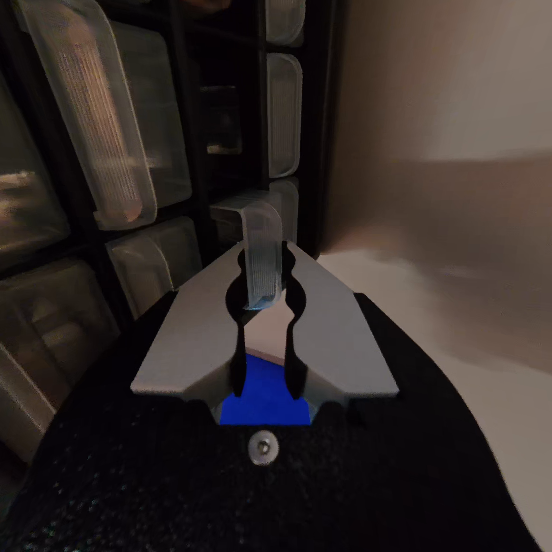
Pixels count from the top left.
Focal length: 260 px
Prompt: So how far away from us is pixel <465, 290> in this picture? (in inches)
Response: 6.7 in

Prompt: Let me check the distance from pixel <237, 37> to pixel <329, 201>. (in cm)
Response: 11.6 cm

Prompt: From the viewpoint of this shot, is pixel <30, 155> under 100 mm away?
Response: Yes

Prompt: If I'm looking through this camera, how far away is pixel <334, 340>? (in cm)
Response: 7.9 cm

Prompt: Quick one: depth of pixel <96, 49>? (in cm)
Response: 5.8 cm

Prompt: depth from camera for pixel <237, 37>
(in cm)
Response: 10.0 cm

